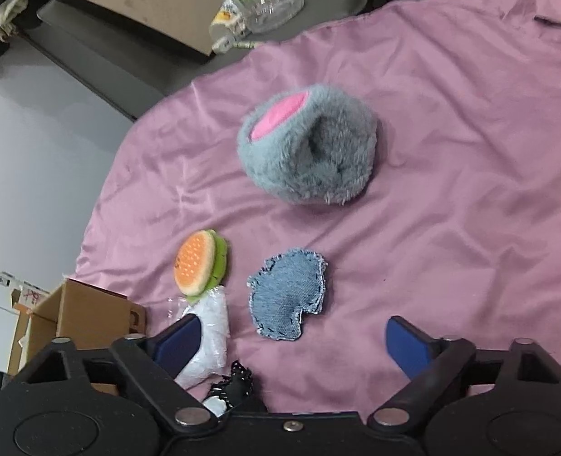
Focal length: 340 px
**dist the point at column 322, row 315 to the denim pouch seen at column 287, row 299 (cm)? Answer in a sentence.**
Taking depth into account, the point at column 322, row 315 and the denim pouch seen at column 287, row 299 are 2.4 centimetres apart.

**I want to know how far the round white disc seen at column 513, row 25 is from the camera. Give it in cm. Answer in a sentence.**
No round white disc in view, so I can't say.

